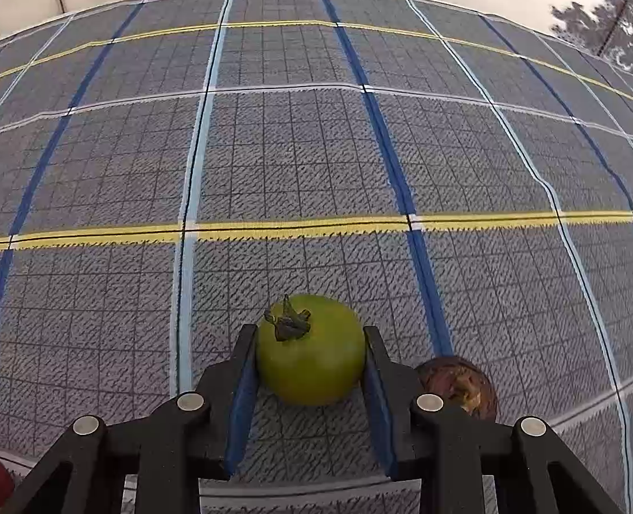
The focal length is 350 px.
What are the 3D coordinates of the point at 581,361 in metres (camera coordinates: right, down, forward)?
(0.138, 0.056, 0.140)

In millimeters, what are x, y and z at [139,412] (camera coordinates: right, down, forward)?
(-68, 61, 115)

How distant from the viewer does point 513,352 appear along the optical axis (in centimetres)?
14.1

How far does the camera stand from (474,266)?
161 millimetres

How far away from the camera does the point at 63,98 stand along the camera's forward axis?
0.201 meters

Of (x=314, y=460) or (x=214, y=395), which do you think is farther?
(x=314, y=460)

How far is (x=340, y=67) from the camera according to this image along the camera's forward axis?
23.4cm

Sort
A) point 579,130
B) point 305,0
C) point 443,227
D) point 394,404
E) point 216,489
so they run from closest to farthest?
point 394,404, point 216,489, point 443,227, point 579,130, point 305,0

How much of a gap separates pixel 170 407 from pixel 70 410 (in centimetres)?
8.1

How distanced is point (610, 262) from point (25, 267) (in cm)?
34.6

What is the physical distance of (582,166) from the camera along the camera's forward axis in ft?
0.709

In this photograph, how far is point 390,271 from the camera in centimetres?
15.6

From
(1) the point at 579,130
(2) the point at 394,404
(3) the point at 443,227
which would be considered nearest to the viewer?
(2) the point at 394,404

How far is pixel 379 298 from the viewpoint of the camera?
0.490 ft

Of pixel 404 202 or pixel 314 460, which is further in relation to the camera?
pixel 404 202

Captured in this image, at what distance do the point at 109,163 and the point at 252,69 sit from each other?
0.120m

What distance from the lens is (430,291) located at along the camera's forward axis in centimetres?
15.3

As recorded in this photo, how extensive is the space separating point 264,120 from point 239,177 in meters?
0.047

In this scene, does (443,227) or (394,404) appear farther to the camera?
(443,227)

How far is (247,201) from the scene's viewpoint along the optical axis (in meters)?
0.167

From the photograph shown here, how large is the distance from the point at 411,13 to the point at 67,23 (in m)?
0.414

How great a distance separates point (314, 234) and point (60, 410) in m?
0.140

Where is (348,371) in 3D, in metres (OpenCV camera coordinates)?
(0.010, 0.035, 0.103)
